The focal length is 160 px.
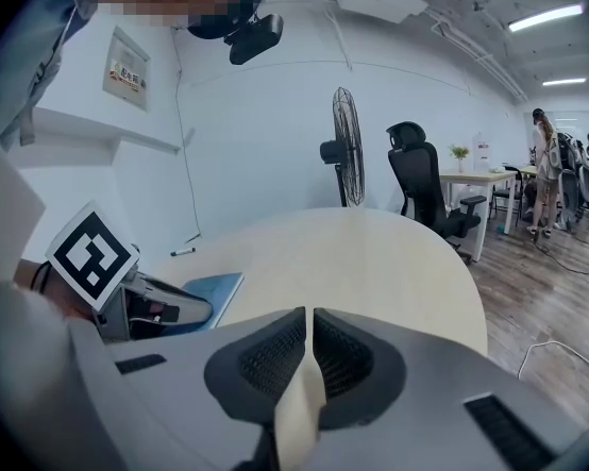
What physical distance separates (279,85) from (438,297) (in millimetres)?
1901

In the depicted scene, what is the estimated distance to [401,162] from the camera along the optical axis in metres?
0.949

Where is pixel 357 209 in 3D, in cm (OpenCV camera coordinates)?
(26.6, -10.7, 63.7)

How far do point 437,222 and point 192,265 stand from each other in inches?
53.87

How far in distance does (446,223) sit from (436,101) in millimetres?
2088

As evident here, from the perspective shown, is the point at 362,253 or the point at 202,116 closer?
the point at 362,253

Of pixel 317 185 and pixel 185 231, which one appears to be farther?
pixel 317 185

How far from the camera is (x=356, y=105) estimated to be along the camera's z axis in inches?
52.20

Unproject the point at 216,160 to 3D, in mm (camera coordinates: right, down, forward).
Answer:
(-758, -706, 1372)

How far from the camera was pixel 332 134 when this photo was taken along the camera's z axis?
141.1 cm

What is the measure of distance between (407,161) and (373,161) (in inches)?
28.88

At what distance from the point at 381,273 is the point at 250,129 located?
1.623 meters

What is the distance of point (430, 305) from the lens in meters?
0.150

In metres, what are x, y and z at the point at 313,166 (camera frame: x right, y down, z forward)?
(0.178, -0.686, 1.496)

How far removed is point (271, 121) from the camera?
1322 mm

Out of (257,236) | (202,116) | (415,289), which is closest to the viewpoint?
(415,289)

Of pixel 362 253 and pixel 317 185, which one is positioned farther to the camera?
pixel 317 185

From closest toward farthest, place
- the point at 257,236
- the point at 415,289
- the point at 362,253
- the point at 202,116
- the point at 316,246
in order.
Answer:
the point at 415,289 < the point at 362,253 < the point at 316,246 < the point at 257,236 < the point at 202,116

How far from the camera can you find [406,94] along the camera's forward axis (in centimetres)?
128.0

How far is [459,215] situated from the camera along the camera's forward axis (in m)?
0.824

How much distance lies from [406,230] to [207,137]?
172.8cm

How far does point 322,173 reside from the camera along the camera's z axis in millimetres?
1526

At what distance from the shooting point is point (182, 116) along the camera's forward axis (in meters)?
1.178
